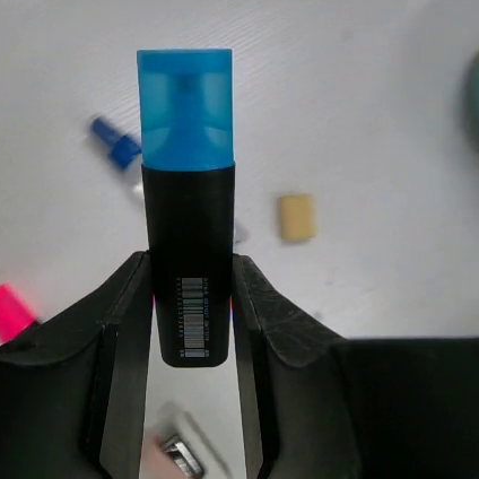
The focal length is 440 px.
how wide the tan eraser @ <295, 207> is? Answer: 2.4 centimetres
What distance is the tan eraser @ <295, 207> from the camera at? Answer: 32.2 centimetres
